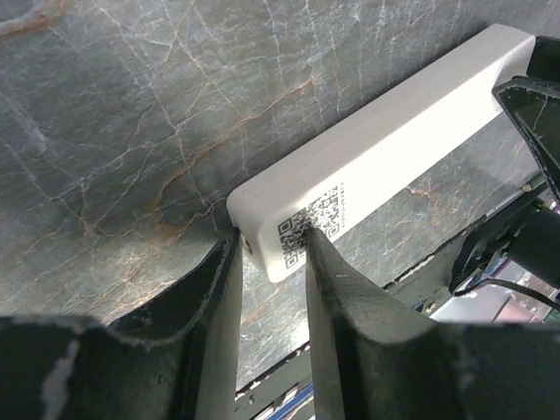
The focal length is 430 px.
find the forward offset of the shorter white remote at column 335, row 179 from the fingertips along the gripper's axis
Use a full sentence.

Looking down the gripper's axis, the fingertips are behind the shorter white remote by 9 mm.

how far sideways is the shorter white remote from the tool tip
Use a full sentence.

Compared with the fingertips, the shorter white remote sits off to the side by 20 mm right.

